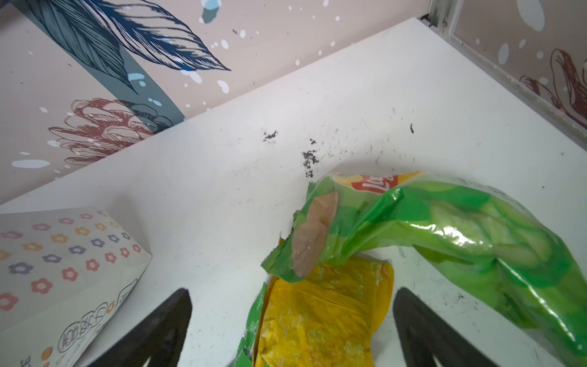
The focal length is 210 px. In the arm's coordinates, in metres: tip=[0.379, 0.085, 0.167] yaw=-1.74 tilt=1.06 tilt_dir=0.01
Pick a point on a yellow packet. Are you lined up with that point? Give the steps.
Yellow packet: pixel (321, 317)
Going straight down, the gripper lands at: (327, 309)
Error right in the image ≈ -0.005 m
Error up in the image ≈ -0.005 m
Image right, in the arm's axes = (cos(yaw), sin(yaw)) = (cos(-1.74), sin(-1.74)) = (-0.168, -0.986)
Image up, in the arm's axes = (-sin(yaw), cos(yaw)) = (0.986, -0.168)
Move = error right * image right + error up * image up = -0.005 * (-0.168, -0.986) + (-0.005) * (0.986, -0.168) = (-0.004, 0.006) m
Goal = tip + move = (0.379, 0.085) + (-0.004, 0.006) = (0.375, 0.091) m
Length of the move = sqrt((-0.004)^2 + 0.006^2) = 0.007 m
Lined up (within 0.02 m)? 0.007 < 0.02, so yes
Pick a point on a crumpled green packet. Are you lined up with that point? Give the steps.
Crumpled green packet: pixel (444, 228)
Going straight down, the gripper lands at: (327, 309)
Error right in the image ≈ 0.077 m
Error up in the image ≈ 0.031 m
Image right, in the arm's axes = (cos(yaw), sin(yaw)) = (cos(-1.74), sin(-1.74)) = (-0.168, -0.986)
Image up, in the arm's axes = (-sin(yaw), cos(yaw)) = (0.986, -0.168)
Move = error right * image right + error up * image up = 0.077 * (-0.168, -0.986) + 0.031 * (0.986, -0.168) = (0.018, -0.081) m
Goal = tip + move = (0.379, 0.085) + (0.018, -0.081) = (0.397, 0.004) m
Length of the move = sqrt(0.018^2 + (-0.081)^2) = 0.083 m
Lined up (within 0.02 m)? 0.083 >= 0.02, so no
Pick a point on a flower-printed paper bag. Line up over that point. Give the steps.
Flower-printed paper bag: pixel (63, 254)
Going straight down, the gripper lands at: (327, 309)
Error right in the image ≈ -0.273 m
Error up in the image ≈ 0.046 m
Image right, in the arm's axes = (cos(yaw), sin(yaw)) = (cos(-1.74), sin(-1.74)) = (-0.168, -0.986)
Image up, in the arm's axes = (-sin(yaw), cos(yaw)) = (0.986, -0.168)
Move = error right * image right + error up * image up = -0.273 * (-0.168, -0.986) + 0.046 * (0.986, -0.168) = (0.091, 0.261) m
Goal = tip + move = (0.379, 0.085) + (0.091, 0.261) = (0.470, 0.346) m
Length of the move = sqrt(0.091^2 + 0.261^2) = 0.276 m
Already lined up (within 0.02 m)? 0.276 >= 0.02, so no
